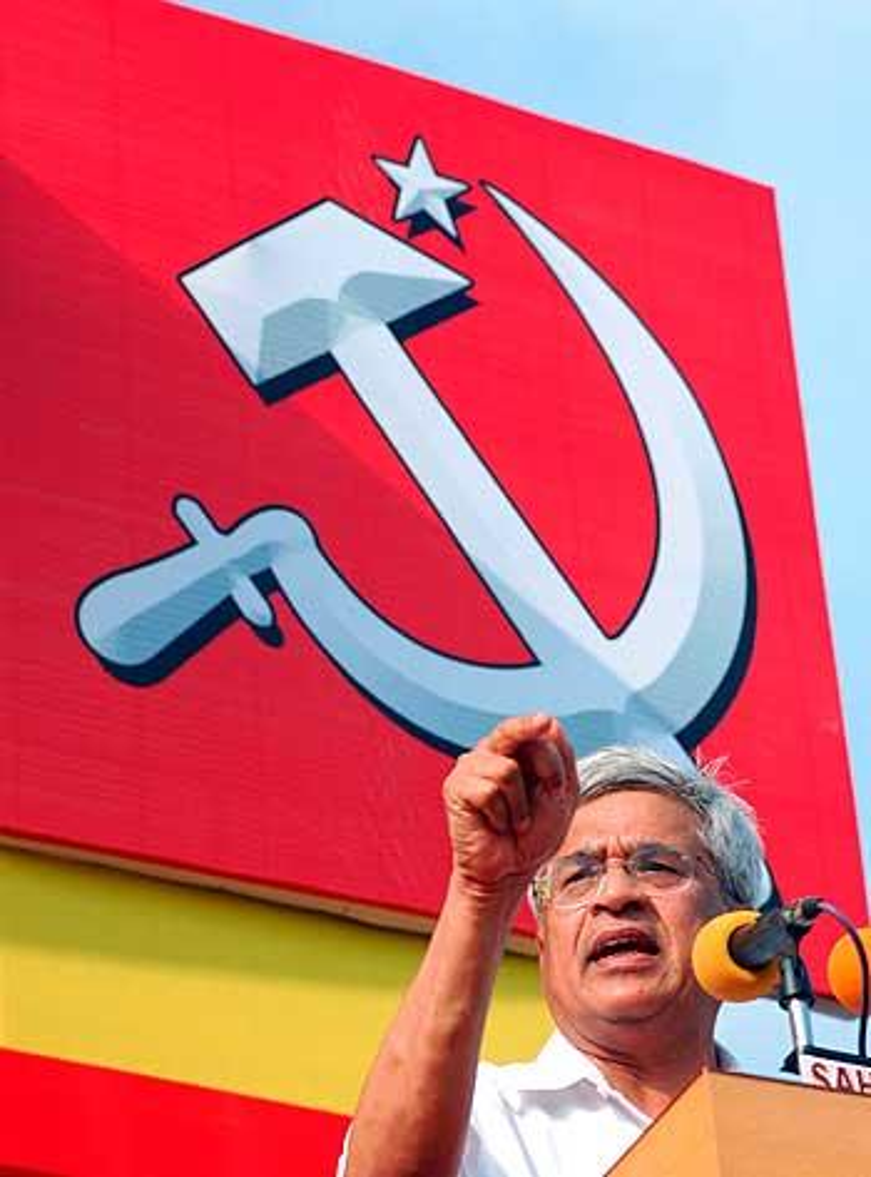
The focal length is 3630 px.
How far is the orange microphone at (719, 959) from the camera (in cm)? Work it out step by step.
Edge pixels: (736, 910), (736, 1003)
Actual size across the line of sight: about 9.9 cm
Size in pixels = 1003 - 910 = 93 px
Depth = focal length * actual size / size in pixels = 3630 * 9.9 / 93 = 386.4 cm
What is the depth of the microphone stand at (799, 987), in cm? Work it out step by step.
Edge pixels: (801, 902), (794, 1074)
Actual size across the line of sight: about 18.3 cm
Size in pixels = sqrt((801 - 794)^2 + (1074 - 902)^2) = 172 px
Depth = focal length * actual size / size in pixels = 3630 * 18.3 / 172 = 386.2 cm
